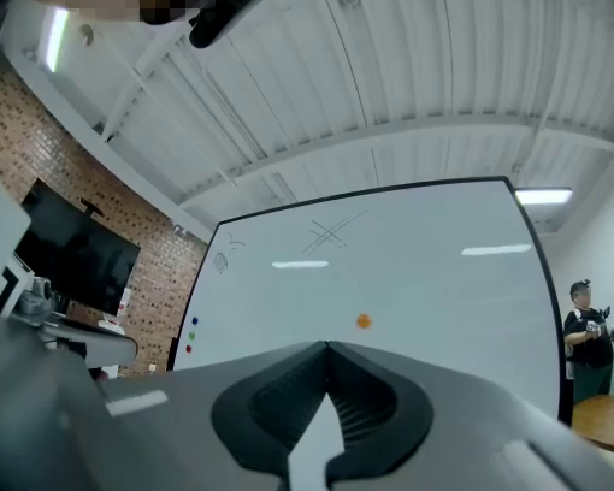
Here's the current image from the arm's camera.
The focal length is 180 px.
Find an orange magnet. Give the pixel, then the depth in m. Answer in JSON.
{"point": [364, 321], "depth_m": 0.383}

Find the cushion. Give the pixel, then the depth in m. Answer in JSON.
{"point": null, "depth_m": null}

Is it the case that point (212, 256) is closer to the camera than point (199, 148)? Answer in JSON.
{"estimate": true}

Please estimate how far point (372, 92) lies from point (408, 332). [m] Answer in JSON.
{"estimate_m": 1.834}

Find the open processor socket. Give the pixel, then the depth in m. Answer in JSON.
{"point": null, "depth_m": null}

